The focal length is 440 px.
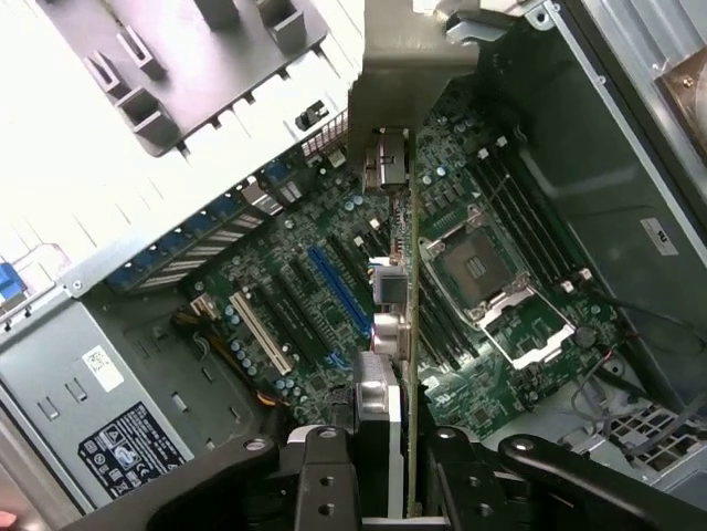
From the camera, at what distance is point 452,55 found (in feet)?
0.290

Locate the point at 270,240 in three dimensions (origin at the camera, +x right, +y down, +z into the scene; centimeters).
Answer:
(-7.6, -2.8, 40.1)

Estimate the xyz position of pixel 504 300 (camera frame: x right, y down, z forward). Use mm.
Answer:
(141, 27, 402)

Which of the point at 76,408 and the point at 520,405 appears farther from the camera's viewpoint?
the point at 520,405

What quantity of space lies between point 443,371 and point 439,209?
5.95 inches

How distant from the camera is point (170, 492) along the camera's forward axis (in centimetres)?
8.2

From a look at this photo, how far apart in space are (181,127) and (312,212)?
0.150m

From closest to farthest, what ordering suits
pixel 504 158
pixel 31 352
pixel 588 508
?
1. pixel 588 508
2. pixel 31 352
3. pixel 504 158

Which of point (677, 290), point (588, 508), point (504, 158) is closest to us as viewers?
point (588, 508)

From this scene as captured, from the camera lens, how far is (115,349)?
0.258 meters

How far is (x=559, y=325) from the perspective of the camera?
41.1 cm

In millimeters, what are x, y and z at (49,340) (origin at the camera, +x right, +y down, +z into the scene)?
(-180, 41, 255)

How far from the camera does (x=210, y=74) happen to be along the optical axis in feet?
1.343

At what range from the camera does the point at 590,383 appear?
1.400 ft

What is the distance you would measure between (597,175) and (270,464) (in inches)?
12.65

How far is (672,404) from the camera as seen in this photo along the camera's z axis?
418mm

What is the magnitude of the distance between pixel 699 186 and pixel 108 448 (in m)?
0.386

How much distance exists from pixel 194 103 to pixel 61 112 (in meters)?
0.129

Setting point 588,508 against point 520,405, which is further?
point 520,405

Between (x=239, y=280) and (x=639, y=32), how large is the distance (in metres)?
0.458

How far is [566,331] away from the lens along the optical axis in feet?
1.197

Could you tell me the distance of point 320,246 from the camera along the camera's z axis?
0.403 meters

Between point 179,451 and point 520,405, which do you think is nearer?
point 179,451
